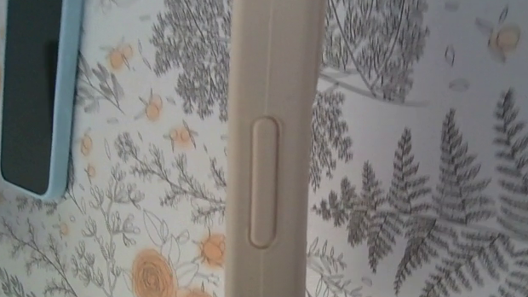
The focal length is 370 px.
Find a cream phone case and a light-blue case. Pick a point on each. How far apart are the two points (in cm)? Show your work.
Cream phone case: pixel (277, 30), depth ≈ 5.1 cm
Light-blue case: pixel (66, 49), depth ≈ 24.1 cm
Difference in the image plane ≈ 16.2 cm
Depth difference = 24.1 - 5.1 = 19.0 cm
Total distance = √(difference in the image plane² + depth difference²) = √(16.2² + 19.0²) = 25.0 cm
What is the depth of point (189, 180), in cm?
20.9
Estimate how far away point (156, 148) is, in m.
0.219
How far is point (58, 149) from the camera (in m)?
0.251
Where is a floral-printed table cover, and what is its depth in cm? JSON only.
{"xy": [473, 288], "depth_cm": 14.2}
